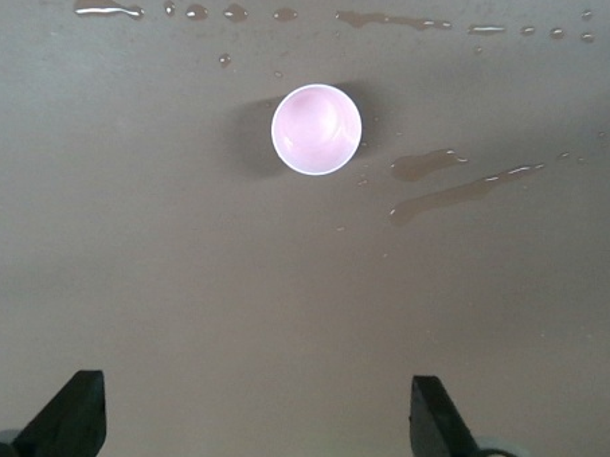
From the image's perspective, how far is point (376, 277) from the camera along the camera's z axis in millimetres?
578

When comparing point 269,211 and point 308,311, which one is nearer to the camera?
point 269,211

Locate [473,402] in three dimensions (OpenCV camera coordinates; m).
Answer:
(0.202, 0.209, 0.638)

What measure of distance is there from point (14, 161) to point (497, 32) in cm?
49.7

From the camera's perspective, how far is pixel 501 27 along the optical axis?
501mm

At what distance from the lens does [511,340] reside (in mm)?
614

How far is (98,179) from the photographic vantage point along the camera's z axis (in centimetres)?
52.5

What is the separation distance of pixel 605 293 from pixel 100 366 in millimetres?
582

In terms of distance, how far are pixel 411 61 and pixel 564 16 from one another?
154mm

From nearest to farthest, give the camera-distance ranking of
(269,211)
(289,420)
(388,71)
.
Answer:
1. (388,71)
2. (269,211)
3. (289,420)

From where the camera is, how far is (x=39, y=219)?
0.53 m

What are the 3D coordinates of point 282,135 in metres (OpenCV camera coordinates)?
(-0.021, -0.088, 0.486)

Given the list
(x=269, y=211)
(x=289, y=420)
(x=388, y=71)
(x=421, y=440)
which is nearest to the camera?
(x=421, y=440)

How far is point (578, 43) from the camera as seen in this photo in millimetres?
510

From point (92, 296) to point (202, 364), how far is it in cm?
14.5

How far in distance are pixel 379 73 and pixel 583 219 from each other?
27.7 centimetres

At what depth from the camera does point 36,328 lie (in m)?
0.57

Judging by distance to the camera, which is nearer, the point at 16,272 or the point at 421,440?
the point at 421,440

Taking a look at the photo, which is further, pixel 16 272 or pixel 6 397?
pixel 6 397

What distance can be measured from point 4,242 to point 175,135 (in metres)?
0.22

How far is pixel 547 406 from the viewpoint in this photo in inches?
25.43

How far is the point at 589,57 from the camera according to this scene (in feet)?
1.69

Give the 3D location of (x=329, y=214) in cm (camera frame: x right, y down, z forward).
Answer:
(2.6, -1.5, 55.2)
